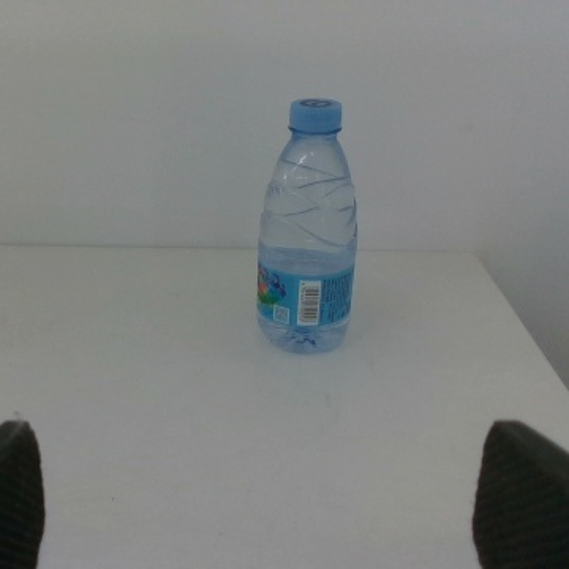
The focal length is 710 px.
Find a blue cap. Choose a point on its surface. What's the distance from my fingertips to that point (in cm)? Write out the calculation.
Where the fingertips would meet: at (256, 481), depth ≈ 11.9 cm
Blue cap: at (315, 113), depth ≈ 42.4 cm
Ahead = object depth - fingertip depth = 42.4 - 11.9 = 30.5 cm
Right of the fingertips ≈ 5.4 cm
Down from the fingertips ≈ -13.6 cm
Straight-line distance = √(ahead² + right² + down²) = √(30.5² + 5.4² + (-13.6)²) = 33.8 cm
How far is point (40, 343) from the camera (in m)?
0.497
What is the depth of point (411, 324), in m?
0.529
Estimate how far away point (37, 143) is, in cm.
60.6
